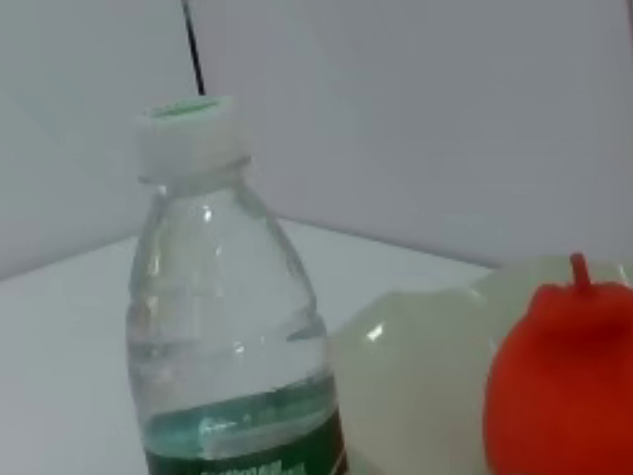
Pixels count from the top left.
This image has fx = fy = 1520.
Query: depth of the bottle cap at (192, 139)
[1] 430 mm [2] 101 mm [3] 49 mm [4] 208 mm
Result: 1
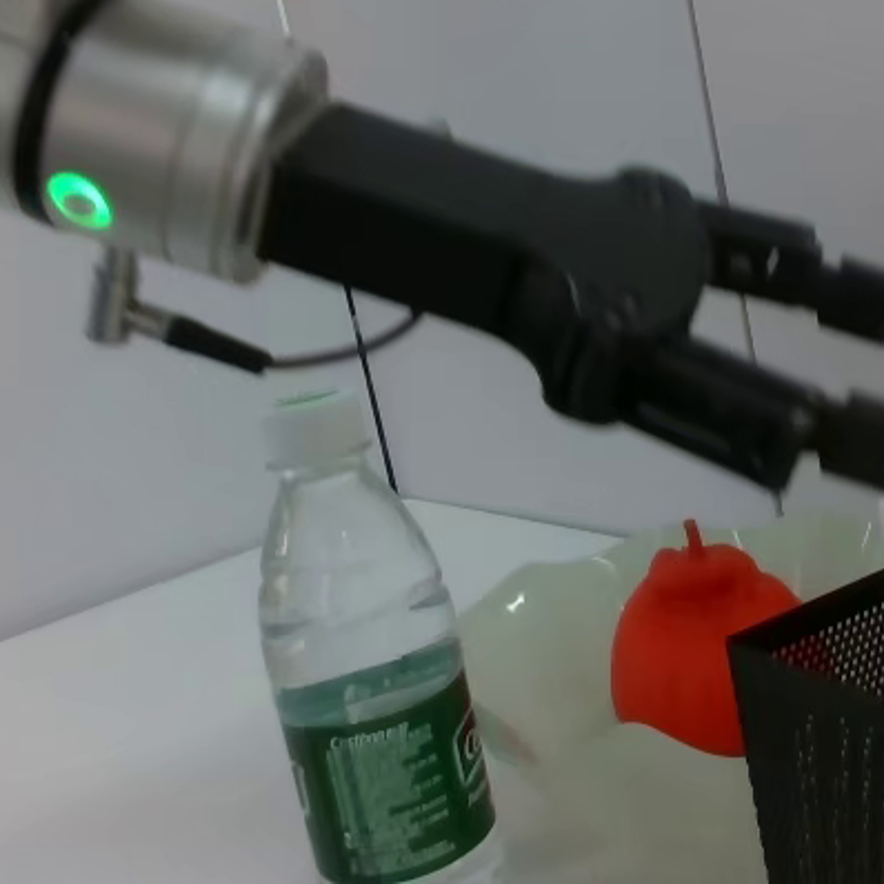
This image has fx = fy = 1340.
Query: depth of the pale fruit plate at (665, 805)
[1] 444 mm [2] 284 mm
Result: 1
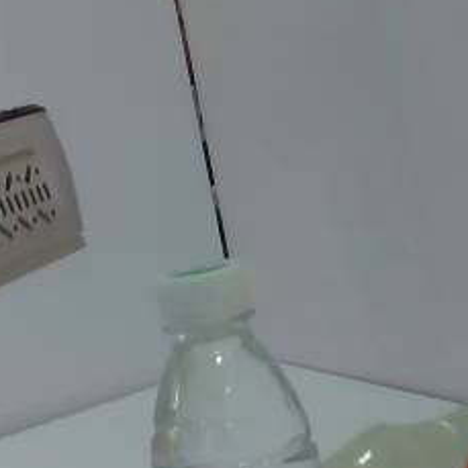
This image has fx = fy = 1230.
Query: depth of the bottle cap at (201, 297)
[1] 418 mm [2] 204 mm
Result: 1
